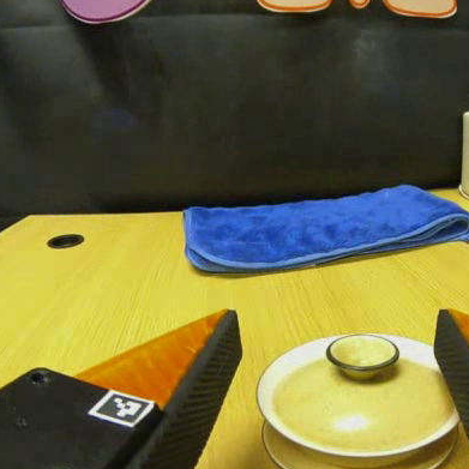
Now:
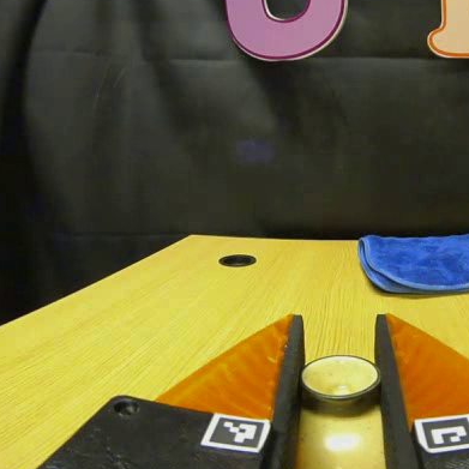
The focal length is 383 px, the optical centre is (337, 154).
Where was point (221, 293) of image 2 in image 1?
[41, 279]
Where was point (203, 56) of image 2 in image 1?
[31, 23]
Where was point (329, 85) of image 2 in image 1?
[153, 47]
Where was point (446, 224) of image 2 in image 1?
[282, 191]
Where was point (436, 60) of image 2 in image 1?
[267, 15]
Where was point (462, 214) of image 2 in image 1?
[298, 179]
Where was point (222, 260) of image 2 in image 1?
[50, 242]
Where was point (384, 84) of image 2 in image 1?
[209, 43]
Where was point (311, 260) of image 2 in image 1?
[137, 238]
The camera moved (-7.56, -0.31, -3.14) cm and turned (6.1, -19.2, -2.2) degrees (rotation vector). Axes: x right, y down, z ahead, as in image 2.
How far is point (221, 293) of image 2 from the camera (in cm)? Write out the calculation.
Match in image 1: (41, 279)
Lens distortion: too large to triangulate
Depth ~ 39.9 cm
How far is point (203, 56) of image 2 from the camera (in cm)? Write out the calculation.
Match in image 1: (31, 23)
Lens distortion: too large to triangulate
Depth ~ 64.6 cm
